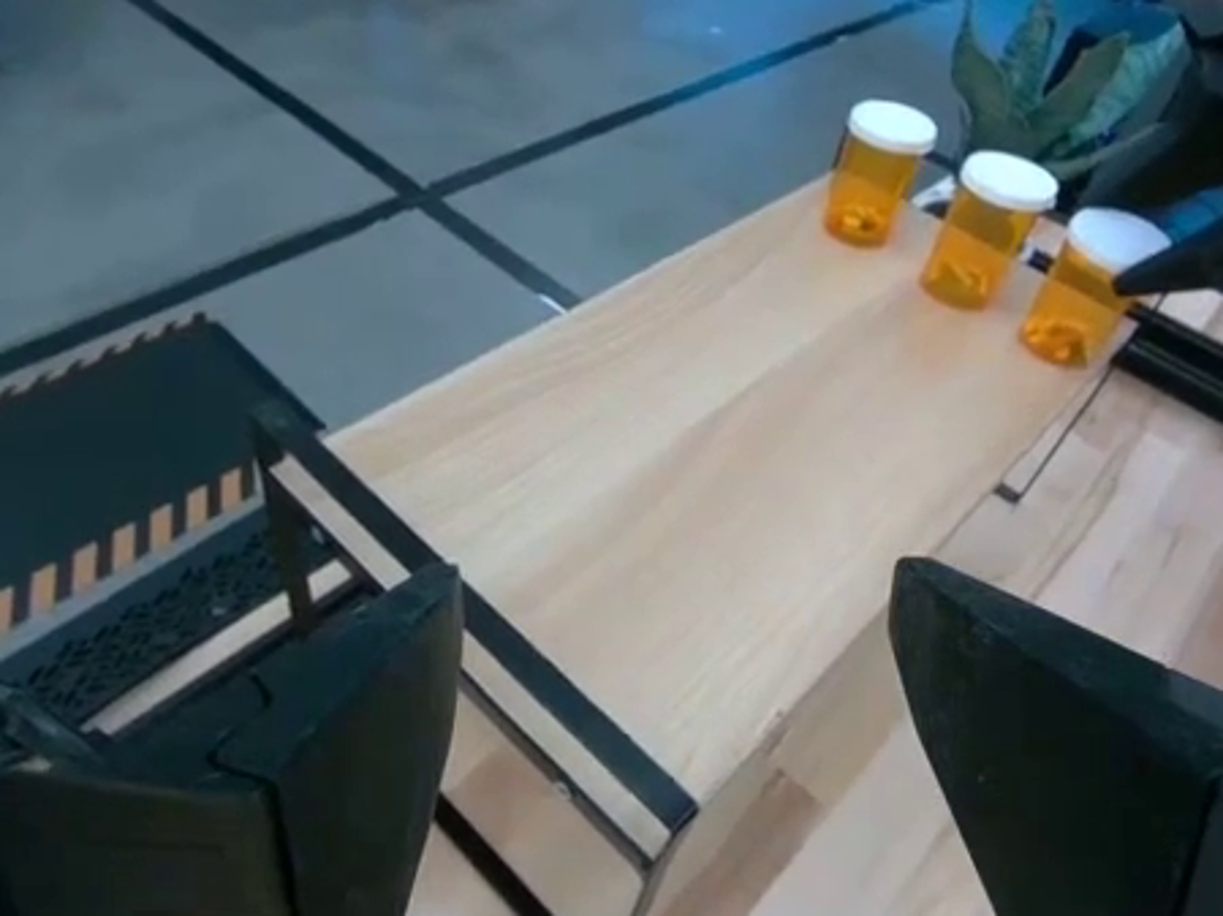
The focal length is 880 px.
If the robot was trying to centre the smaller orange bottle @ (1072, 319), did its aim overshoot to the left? Yes.
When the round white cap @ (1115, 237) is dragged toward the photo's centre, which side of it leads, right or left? Left.
